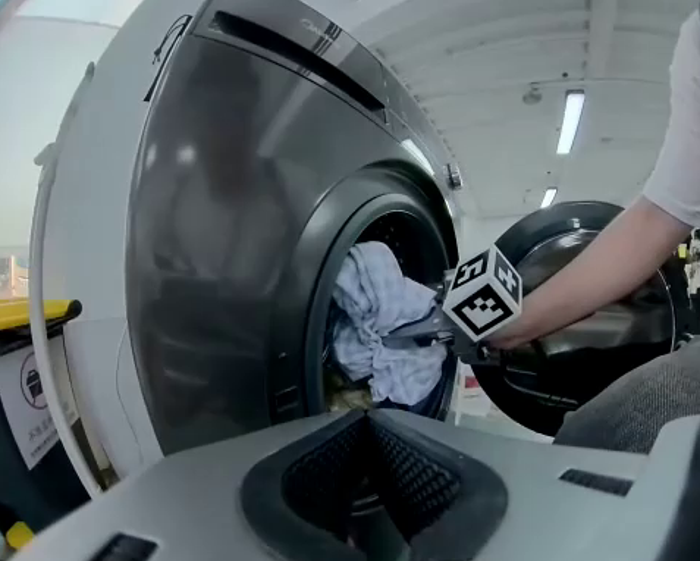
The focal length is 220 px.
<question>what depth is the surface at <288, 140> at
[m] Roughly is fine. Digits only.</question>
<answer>0.14</answer>
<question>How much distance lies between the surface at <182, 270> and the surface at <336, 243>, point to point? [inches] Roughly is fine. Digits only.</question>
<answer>4</answer>
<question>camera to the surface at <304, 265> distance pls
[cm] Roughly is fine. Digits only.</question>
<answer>16</answer>
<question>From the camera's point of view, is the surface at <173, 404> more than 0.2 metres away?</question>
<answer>No.</answer>
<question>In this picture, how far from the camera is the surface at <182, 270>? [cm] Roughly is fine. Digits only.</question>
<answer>10</answer>
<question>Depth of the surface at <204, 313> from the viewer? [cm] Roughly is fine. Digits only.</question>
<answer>11</answer>
